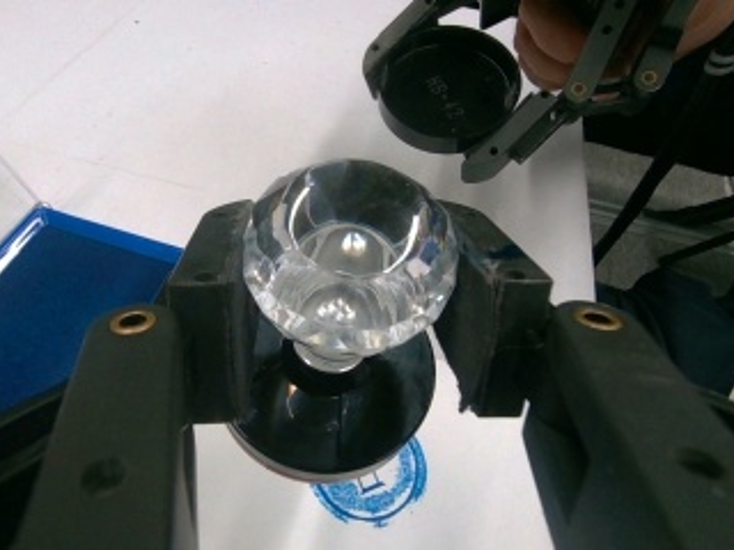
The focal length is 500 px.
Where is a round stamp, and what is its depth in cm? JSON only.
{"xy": [365, 498], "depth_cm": 17.9}
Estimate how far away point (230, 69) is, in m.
0.345
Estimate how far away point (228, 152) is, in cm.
29.1
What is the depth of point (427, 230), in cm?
7.6
